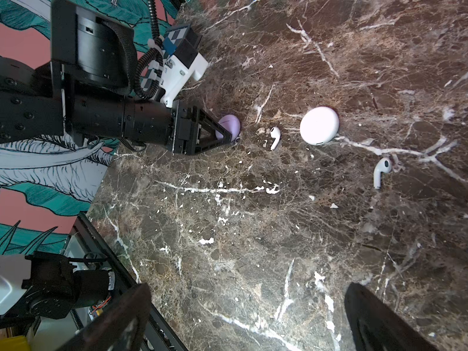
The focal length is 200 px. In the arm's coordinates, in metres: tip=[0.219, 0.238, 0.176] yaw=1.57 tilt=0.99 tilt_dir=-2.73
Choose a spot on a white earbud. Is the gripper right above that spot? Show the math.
White earbud: pixel (383, 166)
Where the gripper would land: (320, 280)
Error right in the picture ≈ 0.086 m
Error up in the picture ≈ 0.107 m
Picture right, in the arm's axes = (cos(yaw), sin(yaw)) = (cos(1.57), sin(1.57)) = (0.001, 1.000)
Picture up, in the arm's axes = (-sin(yaw), cos(yaw)) = (-1.000, 0.001)
Move = error right × picture right + error up × picture up = 0.086 × (0.001, 1.000) + 0.107 × (-1.000, 0.001) = (-0.107, 0.086) m
New position = tip + move = (0.219, 0.238) + (-0.107, 0.086) = (0.112, 0.324) m
Distance to move = √((-0.107)² + 0.086²) = 0.137 m
Lined up (within 0.02 m)? 0.137 ≥ 0.02, so no
